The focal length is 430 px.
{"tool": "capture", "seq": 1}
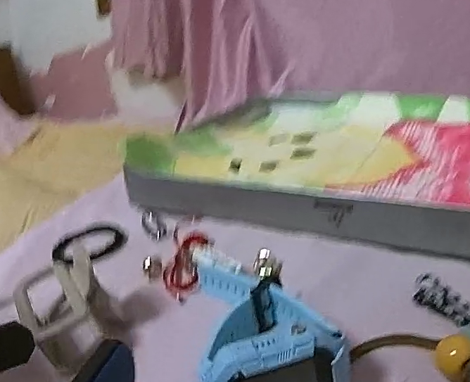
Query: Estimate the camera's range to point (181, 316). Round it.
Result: roughly 22 centimetres
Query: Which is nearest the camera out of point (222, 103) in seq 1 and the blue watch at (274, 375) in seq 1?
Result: the blue watch at (274, 375) in seq 1
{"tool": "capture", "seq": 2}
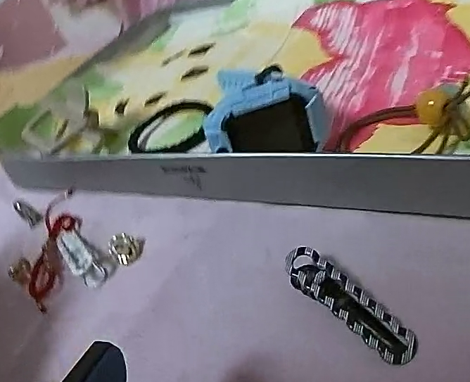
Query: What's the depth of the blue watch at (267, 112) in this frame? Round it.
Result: roughly 18 centimetres
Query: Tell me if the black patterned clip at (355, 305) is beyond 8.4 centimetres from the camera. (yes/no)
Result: yes
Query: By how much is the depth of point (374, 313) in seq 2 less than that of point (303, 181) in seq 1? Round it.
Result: 21 centimetres
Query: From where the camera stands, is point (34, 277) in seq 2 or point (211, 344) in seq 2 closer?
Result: point (211, 344) in seq 2
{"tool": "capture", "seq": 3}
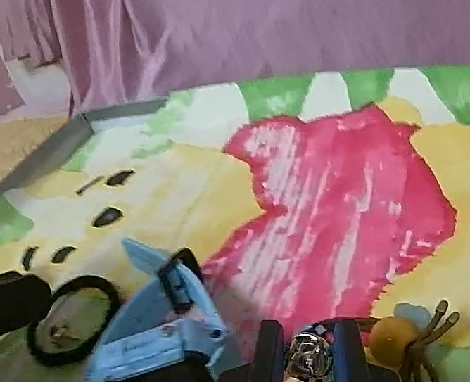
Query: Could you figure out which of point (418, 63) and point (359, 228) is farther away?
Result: point (418, 63)
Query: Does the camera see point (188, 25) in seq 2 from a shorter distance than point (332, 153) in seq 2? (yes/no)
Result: no
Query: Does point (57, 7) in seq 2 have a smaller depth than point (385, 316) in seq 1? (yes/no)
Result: no
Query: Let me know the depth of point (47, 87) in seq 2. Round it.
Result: roughly 154 centimetres
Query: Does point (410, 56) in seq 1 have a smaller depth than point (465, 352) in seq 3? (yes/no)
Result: no
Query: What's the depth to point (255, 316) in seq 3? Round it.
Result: roughly 18 centimetres
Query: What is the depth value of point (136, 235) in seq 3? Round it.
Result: roughly 25 centimetres
